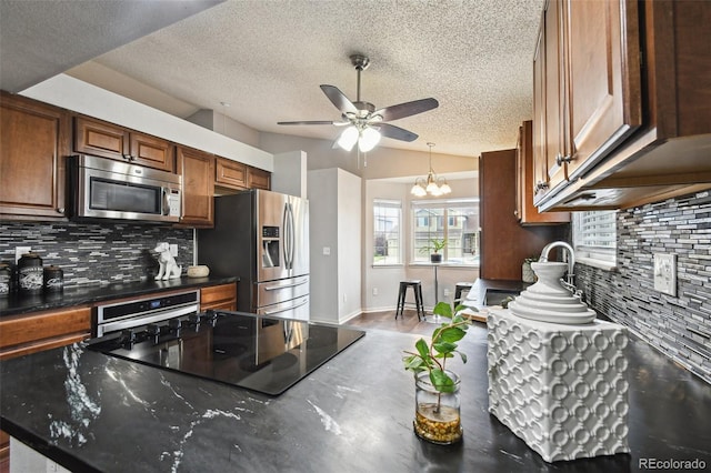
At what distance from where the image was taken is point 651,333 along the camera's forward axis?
1072 millimetres

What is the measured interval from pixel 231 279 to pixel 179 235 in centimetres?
82

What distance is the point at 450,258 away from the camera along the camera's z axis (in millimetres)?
5723

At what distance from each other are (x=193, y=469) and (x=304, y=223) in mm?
3475

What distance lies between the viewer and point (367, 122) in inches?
94.7

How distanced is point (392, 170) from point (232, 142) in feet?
8.61

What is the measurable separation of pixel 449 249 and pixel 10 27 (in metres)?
5.51

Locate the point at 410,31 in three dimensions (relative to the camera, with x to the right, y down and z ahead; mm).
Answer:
(337, -1258, 1954)

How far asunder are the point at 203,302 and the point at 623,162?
299 cm

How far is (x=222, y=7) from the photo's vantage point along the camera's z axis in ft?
6.57

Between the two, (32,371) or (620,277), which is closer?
(32,371)

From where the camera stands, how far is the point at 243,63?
2732 mm

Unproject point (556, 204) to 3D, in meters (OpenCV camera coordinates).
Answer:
(0.78, -0.12, 1.24)

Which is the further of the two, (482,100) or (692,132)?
(482,100)

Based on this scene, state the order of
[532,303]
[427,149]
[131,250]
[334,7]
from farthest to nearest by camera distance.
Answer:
[427,149], [131,250], [334,7], [532,303]

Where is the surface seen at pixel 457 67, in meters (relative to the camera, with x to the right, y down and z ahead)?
(0.72, -1.19, 2.24)

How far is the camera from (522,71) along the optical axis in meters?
2.20

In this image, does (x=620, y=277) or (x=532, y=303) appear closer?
(x=532, y=303)

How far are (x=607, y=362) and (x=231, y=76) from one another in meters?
3.37

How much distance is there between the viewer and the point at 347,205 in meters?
4.97

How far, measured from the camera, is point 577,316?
21.4 inches

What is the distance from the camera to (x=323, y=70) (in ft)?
8.86

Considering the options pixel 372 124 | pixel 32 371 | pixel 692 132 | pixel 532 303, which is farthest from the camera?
pixel 372 124
